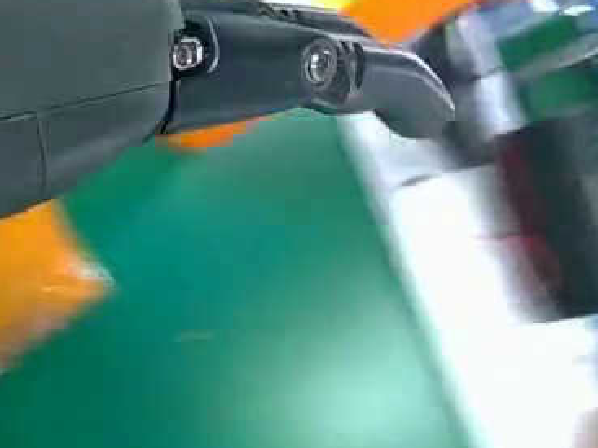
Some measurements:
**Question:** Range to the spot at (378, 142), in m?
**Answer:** Somewhere near 0.63 m.

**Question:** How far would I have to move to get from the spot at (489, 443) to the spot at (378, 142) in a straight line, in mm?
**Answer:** It comes to 276 mm.

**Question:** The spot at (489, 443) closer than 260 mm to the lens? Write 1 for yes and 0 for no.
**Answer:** 0

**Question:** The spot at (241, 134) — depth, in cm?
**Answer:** Estimated at 47 cm.

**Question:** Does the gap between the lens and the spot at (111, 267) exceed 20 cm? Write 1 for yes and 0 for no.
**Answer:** 1

